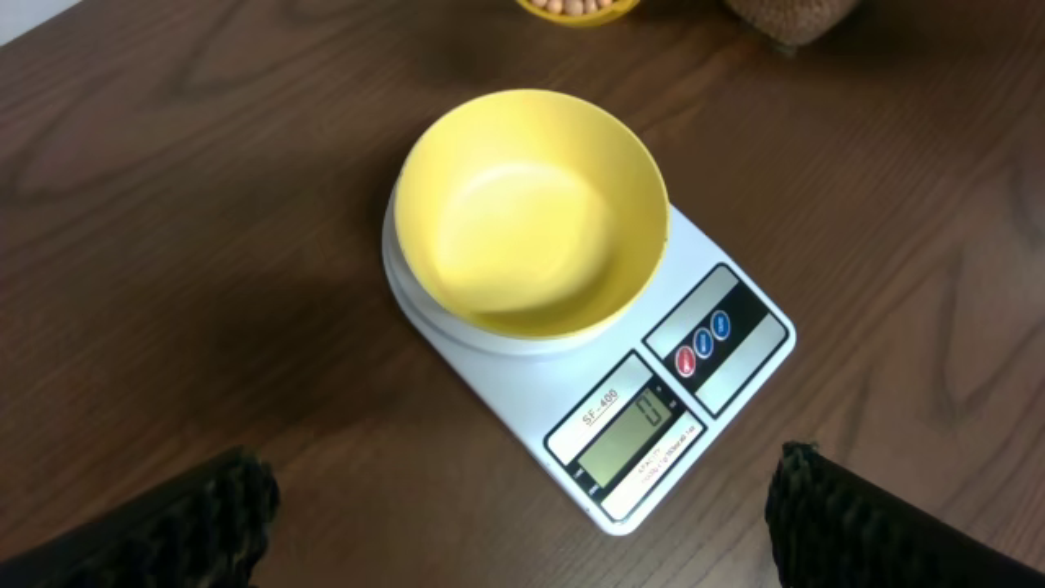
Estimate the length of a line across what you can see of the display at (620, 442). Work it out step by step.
Real span ≈ 5.1 cm
Edges: (590, 474), (661, 401)
Span in pixels = √((661 - 590)² + (474 - 401)²) = 102 px
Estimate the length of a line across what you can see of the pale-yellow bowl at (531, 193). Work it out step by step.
Real span ≈ 12.2 cm
Edges: (394, 213), (668, 213)
Span in pixels = 668 - 394 = 274 px
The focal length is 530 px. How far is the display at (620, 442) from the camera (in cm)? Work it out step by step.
Depth = focal length · real span / span in pixels = 530 · 5.1 / 102 = 26.5 cm
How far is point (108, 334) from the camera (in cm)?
28.3
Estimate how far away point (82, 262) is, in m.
0.296
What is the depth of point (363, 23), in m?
0.363
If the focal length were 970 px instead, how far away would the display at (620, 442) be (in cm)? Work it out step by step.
Depth = focal length · real span / span in pixels = 970 · 5.1 / 102 = 48.5 cm
